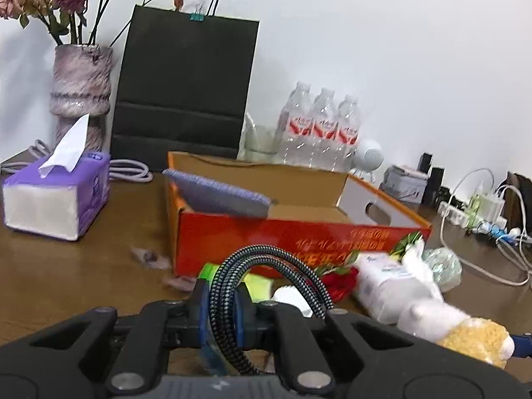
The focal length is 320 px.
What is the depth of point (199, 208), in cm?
30.7
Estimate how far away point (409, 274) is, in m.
0.287
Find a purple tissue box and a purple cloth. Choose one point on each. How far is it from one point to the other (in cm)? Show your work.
Purple tissue box: pixel (57, 201), depth ≈ 30.7 cm
Purple cloth: pixel (219, 193), depth ≈ 27.5 cm
Difference in the image plane ≈ 17.3 cm
Depth difference = 30.7 - 27.5 = 3.2 cm
Distance = sqrt(difference in the image plane^2 + depth difference^2) = sqrt(17.3^2 + 3.2^2) = 17.6 cm
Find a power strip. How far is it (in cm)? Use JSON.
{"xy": [455, 215], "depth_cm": 65.0}
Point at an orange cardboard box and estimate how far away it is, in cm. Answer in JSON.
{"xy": [292, 240], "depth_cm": 30.5}
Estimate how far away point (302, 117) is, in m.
0.681
